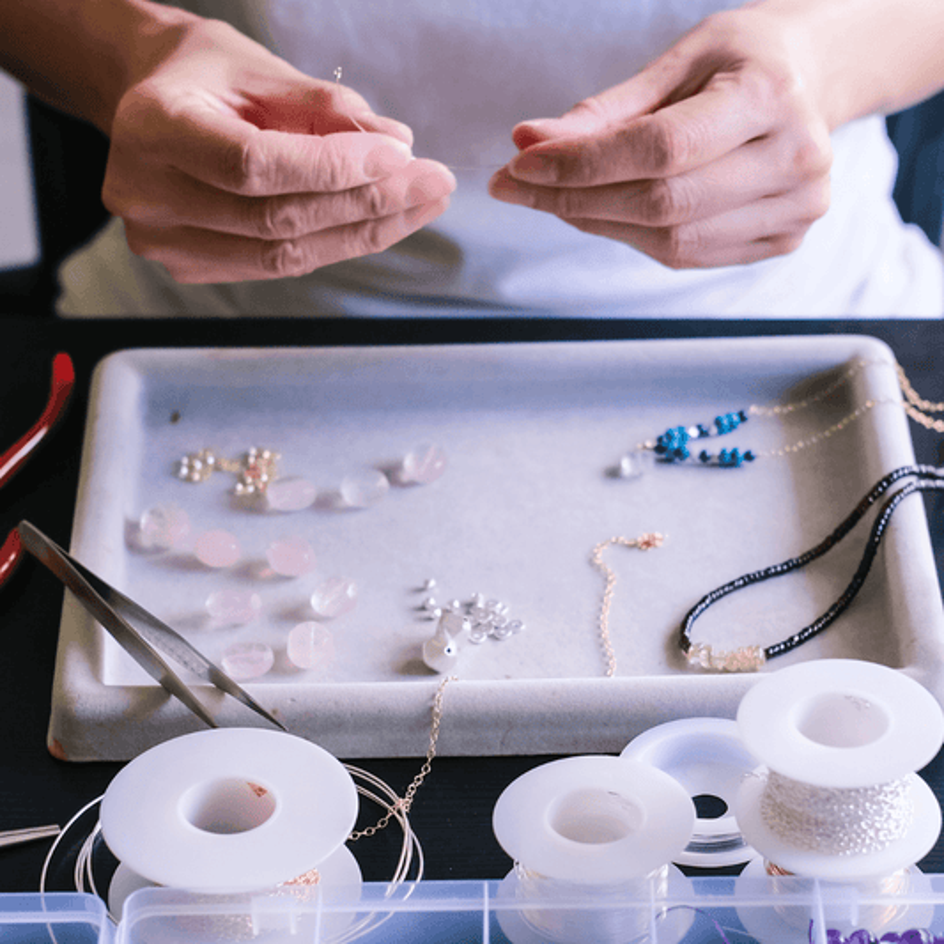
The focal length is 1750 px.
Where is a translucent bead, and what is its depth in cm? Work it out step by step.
Location: (234, 606)
Opposite edges: (206, 604), (261, 606)
Span in pixels = √((261 − 206)² + (606 − 604)²) = 55 px
Physical span ≈ 1.9 cm
Depth = focal length × physical span ÷ span in pixels = 1750 × 1.9 ÷ 55 = 60.5 cm
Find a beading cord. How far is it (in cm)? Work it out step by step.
Location: (836, 815)
Opposite edges: (760, 810), (913, 819)
Span in pixels = √((913 − 760)² + (819 − 810)²) = 153 px
Physical span ≈ 3.9 cm
Depth = focal length × physical span ÷ span in pixels = 1750 × 3.9 ÷ 153 = 44.6 cm
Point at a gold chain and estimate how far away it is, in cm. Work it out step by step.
Location: (420, 774)
Opposite edges: (353, 842), (454, 675)
Span in pixels = √((454 − 353)² + (842 − 675)²) = 195 px
Physical span ≈ 6.0 cm
Depth = focal length × physical span ÷ span in pixels = 1750 × 6.0 ÷ 195 = 53.8 cm
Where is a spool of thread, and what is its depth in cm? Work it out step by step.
Location: (229, 812)
Opposite edges: (101, 820), (356, 803)
Span in pixels = √((356 − 101)² + (820 − 803)²) = 256 px
Physical span ≈ 6.8 cm
Depth = focal length × physical span ÷ span in pixels = 1750 × 6.8 ÷ 256 = 46.5 cm
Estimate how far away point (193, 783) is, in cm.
47.3
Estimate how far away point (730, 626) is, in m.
0.60
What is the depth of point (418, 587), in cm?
61.7
